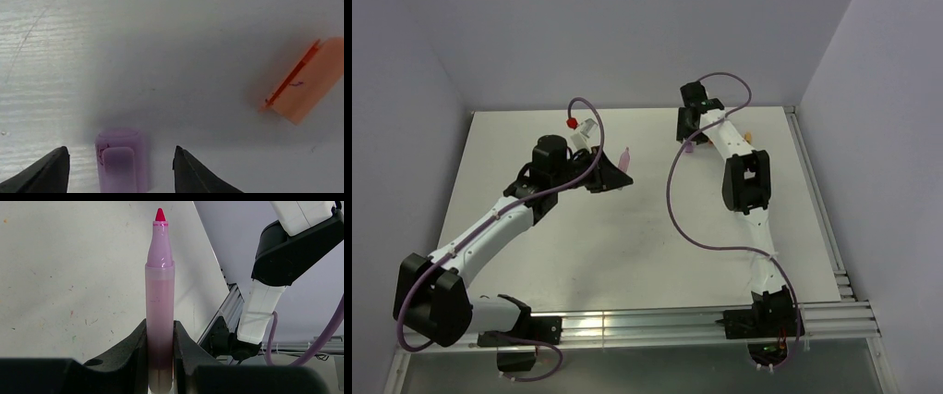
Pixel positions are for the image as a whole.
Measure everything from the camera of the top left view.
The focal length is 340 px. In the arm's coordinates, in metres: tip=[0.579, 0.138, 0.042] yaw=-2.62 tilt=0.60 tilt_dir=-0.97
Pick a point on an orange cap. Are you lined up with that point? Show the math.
Orange cap: at (309, 79)
Spot straight below the gripper: (121, 150)
Gap right in the image ~ 0.079 m
Gap up in the image ~ 0.034 m
Image right, in the arm's axes = (cos(yaw), sin(yaw)) = (cos(-2.62), sin(-2.62)) = (-0.867, -0.498)
Image up, in the arm's axes = (-sin(yaw), cos(yaw)) = (0.498, -0.867)
Move = gap right * image right + gap up * image up = 0.079 * (-0.867, -0.498) + 0.034 * (0.498, -0.867) = (-0.052, -0.069) m
Target = tip + move = (0.579, 0.138) + (-0.052, -0.069) = (0.527, 0.069) m
Length of the move = sqrt((-0.052)**2 + (-0.069)**2) = 0.086 m
Lined up (within 0.02 m)? 0.086 >= 0.02, so no
